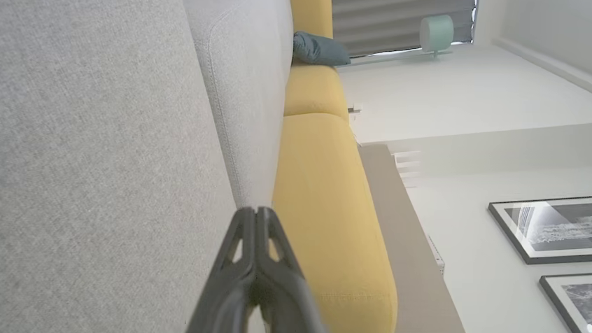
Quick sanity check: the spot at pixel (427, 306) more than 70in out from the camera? No
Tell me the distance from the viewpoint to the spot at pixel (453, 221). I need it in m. 1.854
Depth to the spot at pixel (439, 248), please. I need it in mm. 1697
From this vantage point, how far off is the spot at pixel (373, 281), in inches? 33.1
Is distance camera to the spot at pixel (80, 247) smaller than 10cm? No
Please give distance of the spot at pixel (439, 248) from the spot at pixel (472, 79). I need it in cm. 172.8
